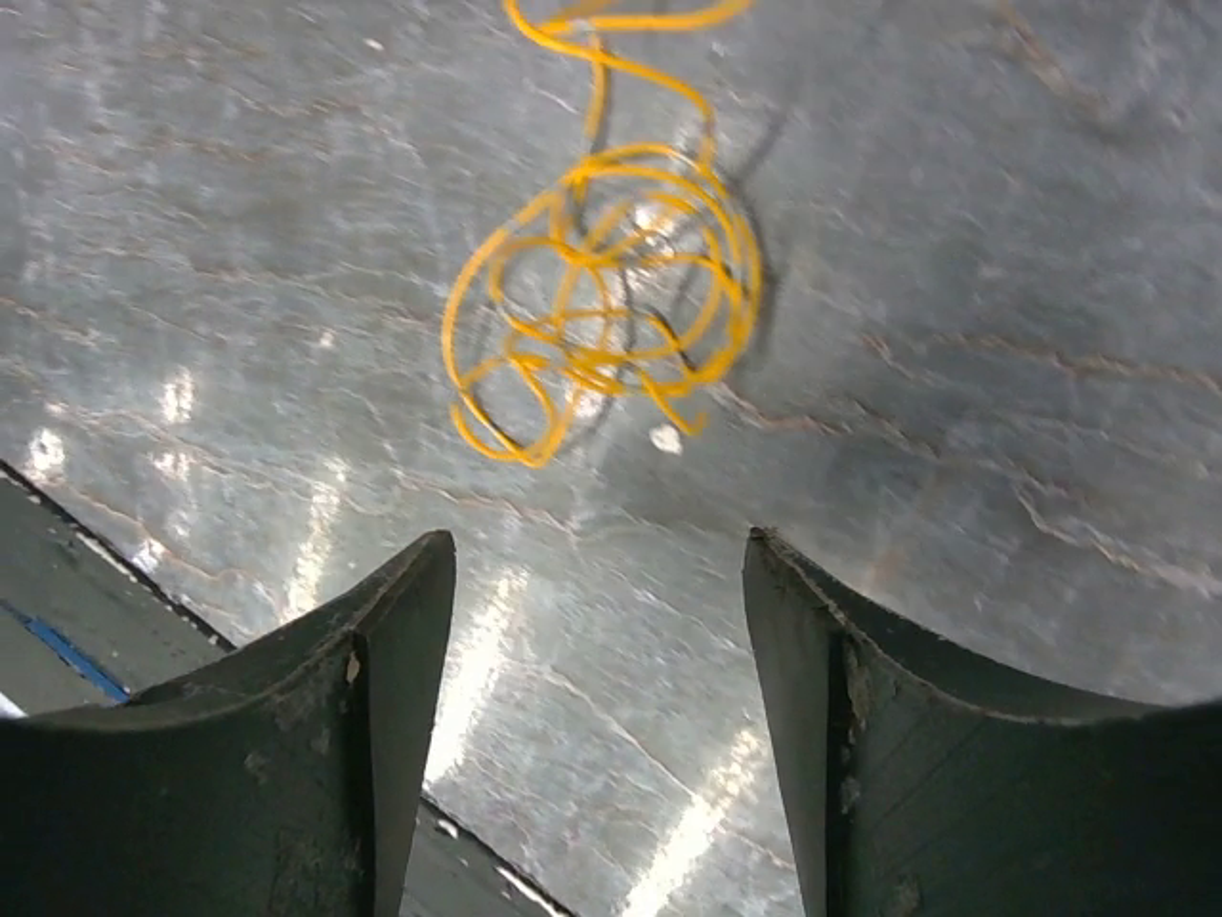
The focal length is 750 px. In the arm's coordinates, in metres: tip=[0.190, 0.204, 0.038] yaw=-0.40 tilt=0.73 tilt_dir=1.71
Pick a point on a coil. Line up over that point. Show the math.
Coil: pixel (602, 316)
Spot straight below the gripper: (647, 507)
Gap right in the image ≈ -0.011 m
Gap up in the image ≈ 0.043 m
Image right, in the arm's axes = (cos(yaw), sin(yaw)) = (cos(-0.40), sin(-0.40)) = (0.921, -0.389)
Image up, in the arm's axes = (-sin(yaw), cos(yaw)) = (0.389, 0.921)
Move = gap right × image right + gap up × image up = -0.011 × (0.921, -0.389) + 0.043 × (0.389, 0.921) = (0.007, 0.044) m
New position = tip + move = (0.190, 0.204) + (0.007, 0.044) = (0.197, 0.248) m
Length of the move = √(0.007² + 0.044²) = 0.045 m
Already lined up (within 0.02 m)? 0.045 ≥ 0.02, so no
